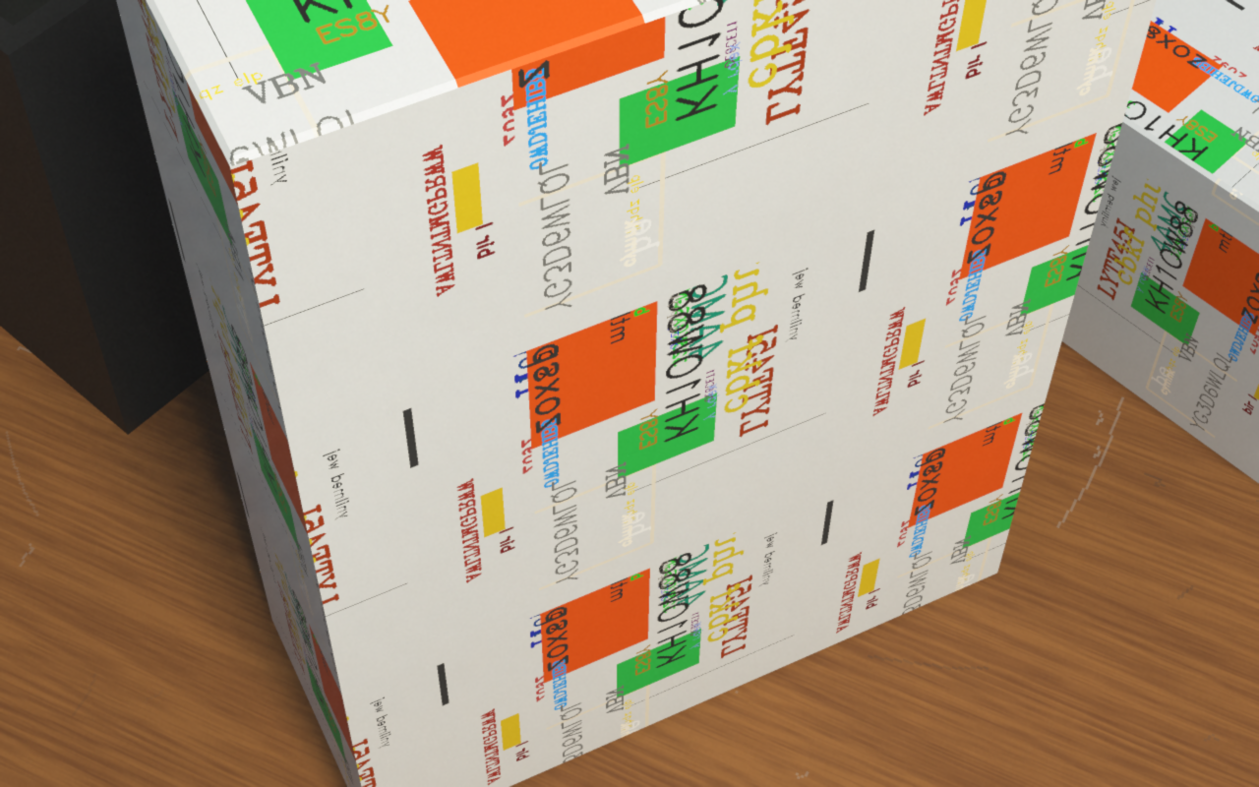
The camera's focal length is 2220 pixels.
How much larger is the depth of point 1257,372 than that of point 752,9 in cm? 17.1
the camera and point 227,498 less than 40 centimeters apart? Nope
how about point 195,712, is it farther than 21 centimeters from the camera Yep
